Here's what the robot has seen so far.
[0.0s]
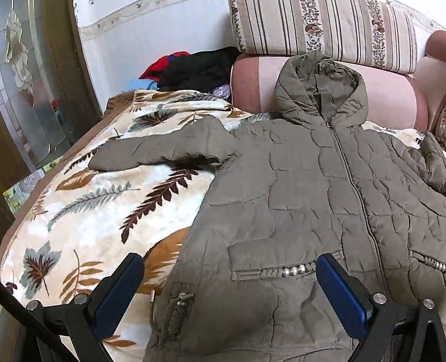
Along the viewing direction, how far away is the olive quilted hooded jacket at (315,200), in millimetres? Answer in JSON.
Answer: {"answer_mm": 285}
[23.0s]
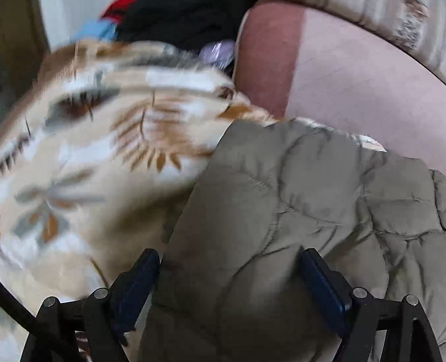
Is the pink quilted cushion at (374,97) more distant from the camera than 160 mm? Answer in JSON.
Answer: {"answer": true}
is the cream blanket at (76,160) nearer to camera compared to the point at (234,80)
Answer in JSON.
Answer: {"answer": true}
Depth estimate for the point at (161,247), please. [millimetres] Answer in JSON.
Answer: {"answer_mm": 180}
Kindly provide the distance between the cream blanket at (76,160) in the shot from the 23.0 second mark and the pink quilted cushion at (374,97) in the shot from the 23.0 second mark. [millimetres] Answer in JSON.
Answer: {"answer_mm": 464}
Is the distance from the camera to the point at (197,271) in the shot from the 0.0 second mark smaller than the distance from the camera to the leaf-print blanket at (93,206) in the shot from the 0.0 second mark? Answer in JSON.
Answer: {"answer": true}
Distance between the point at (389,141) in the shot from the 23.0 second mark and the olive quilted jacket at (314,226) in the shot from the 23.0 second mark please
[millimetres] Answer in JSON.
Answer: {"answer_mm": 331}
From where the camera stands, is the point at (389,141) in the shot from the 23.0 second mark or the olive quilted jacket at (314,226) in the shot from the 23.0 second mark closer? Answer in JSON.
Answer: {"answer": "olive quilted jacket at (314,226) in the shot from the 23.0 second mark"}
